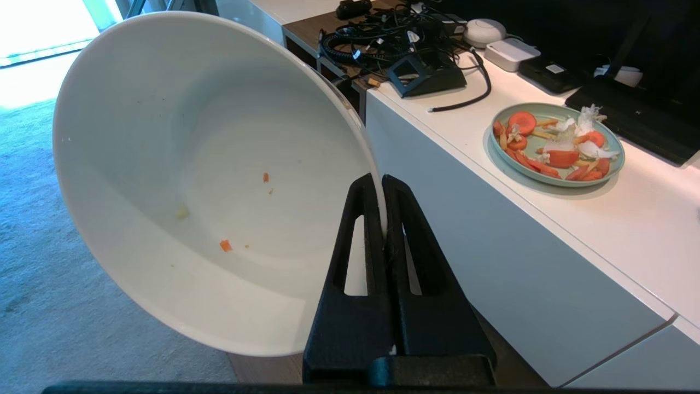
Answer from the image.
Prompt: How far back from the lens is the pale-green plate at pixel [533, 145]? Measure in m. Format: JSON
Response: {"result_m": 0.572}

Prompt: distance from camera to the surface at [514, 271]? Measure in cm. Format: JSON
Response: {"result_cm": 56.4}

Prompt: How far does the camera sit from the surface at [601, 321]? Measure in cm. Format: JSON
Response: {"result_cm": 46.1}

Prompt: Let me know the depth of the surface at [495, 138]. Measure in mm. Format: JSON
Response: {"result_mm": 573}

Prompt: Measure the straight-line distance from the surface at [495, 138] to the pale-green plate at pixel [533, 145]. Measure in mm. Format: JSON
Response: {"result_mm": 63}

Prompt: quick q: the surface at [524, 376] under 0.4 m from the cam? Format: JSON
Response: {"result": false}

